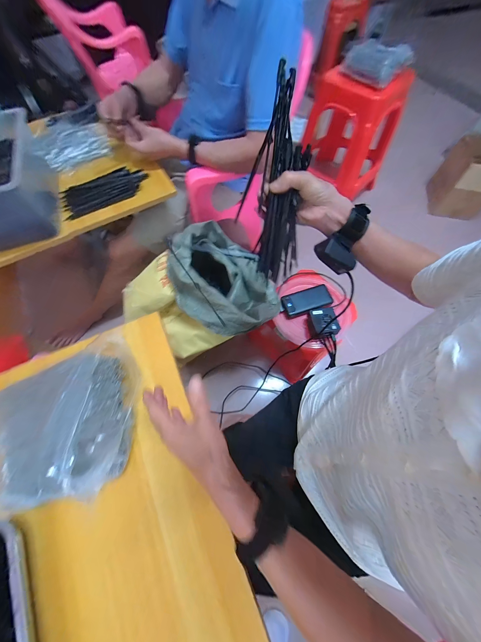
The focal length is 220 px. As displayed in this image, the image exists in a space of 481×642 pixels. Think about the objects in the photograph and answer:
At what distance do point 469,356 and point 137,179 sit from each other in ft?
2.43

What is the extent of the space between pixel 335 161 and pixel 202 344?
1.57m

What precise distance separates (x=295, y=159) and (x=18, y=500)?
617 mm

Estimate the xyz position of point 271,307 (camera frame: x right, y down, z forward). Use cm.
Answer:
(8.8, -3.9, 62.4)

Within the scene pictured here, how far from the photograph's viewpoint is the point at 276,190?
312 mm

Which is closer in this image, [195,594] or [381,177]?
[195,594]

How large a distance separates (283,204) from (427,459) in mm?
332

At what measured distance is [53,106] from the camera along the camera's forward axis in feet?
3.19

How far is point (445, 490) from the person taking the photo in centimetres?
16.5

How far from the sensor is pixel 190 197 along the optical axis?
659 millimetres

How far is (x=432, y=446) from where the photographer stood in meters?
0.18

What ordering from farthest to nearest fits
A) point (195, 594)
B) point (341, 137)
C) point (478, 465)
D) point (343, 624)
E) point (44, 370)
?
point (341, 137) → point (44, 370) → point (195, 594) → point (343, 624) → point (478, 465)

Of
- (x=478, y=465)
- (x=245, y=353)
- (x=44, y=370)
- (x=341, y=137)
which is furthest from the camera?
(x=341, y=137)

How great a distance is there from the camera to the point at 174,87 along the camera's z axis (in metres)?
0.71

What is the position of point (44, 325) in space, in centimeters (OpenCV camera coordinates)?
(-100.5, 2.4, 113.6)

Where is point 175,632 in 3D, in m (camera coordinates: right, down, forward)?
(-0.085, 0.405, 0.288)

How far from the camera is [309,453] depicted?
1.206ft

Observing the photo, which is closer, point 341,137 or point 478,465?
point 478,465

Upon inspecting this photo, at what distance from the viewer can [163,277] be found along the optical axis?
23.85 inches

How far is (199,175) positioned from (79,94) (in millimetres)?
1742

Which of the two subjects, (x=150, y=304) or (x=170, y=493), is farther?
(x=150, y=304)

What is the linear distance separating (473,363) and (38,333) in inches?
60.97

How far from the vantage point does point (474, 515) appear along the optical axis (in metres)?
0.15
